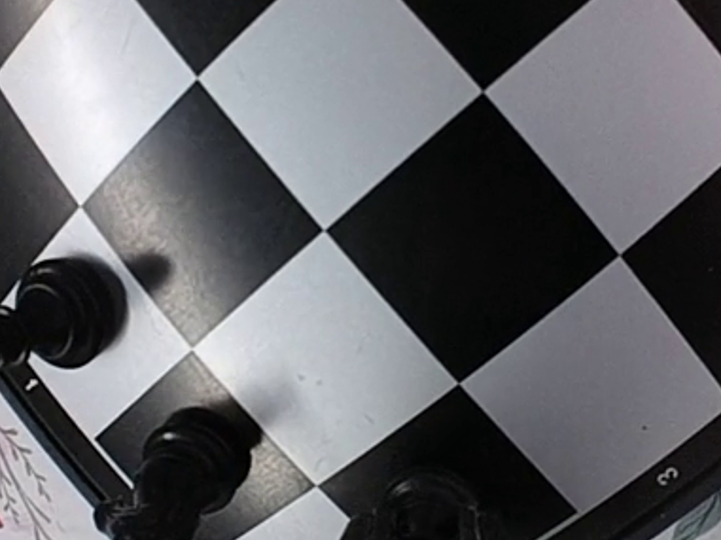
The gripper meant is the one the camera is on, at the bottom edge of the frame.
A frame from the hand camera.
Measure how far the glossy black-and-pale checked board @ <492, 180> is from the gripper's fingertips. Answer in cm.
It measures 5.7 cm.
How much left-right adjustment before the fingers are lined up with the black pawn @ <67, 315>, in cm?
5.8 cm to the left, roughly.
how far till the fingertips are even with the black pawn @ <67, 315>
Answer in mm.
16 mm ahead.
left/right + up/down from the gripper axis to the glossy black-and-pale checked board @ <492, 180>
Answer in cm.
The gripper should go 1.0 cm to the right and 5.0 cm up.
